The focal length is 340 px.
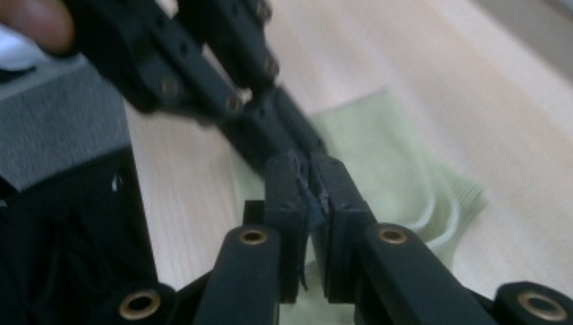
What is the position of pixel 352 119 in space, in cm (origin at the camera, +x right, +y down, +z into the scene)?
(3.3, -2.2, 17.5)

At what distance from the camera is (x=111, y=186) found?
0.272 m

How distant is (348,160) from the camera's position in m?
0.164

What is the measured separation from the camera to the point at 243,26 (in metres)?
0.127

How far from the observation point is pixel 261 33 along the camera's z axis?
134mm

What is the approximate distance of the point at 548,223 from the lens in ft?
0.465

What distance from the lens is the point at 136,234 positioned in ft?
0.786

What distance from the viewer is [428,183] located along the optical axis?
0.155m

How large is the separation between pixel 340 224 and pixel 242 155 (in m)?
0.084

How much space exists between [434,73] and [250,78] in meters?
0.104

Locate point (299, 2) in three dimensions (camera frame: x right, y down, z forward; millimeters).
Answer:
(8, -104, 221)

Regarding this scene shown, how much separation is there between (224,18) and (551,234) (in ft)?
0.495

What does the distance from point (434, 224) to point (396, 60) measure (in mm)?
93

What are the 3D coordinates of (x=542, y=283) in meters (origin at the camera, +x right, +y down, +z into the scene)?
(0.095, 0.045, 0.132)

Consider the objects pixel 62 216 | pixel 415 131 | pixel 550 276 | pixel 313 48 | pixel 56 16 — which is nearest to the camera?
pixel 56 16

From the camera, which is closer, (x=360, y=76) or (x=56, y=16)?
(x=56, y=16)

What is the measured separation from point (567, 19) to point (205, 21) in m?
0.192

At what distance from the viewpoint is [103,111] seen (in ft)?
3.111

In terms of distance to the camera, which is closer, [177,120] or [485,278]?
[485,278]

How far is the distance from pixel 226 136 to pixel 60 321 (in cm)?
17.1

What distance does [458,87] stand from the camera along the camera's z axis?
6.95 inches

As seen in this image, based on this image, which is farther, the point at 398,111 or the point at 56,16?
the point at 398,111

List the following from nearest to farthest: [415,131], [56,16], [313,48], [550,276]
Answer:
[56,16] → [550,276] → [415,131] → [313,48]
